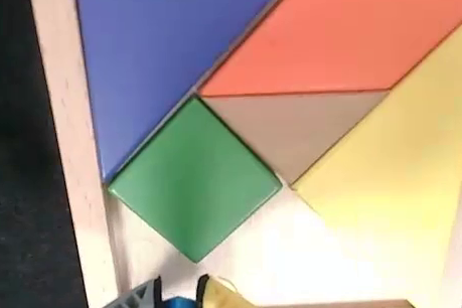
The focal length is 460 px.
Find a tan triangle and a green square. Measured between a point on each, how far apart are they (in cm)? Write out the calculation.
Tan triangle: pixel (297, 130), depth ≈ 12.5 cm
Green square: pixel (196, 184), depth ≈ 12.9 cm
Gap across the image ≈ 3.1 cm
Depth gap = 12.9 - 12.5 = 0.4 cm
Straight-line distance = √(gap across the image² + depth gap²) = √(3.1² + 0.4²) = 3.1 cm
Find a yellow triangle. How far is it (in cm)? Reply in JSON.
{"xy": [407, 178], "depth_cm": 13.2}
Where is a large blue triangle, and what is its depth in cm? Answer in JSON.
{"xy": [151, 58], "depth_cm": 11.7}
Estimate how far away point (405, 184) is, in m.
0.13
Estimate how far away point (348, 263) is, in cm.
14.8
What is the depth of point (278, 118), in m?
0.12
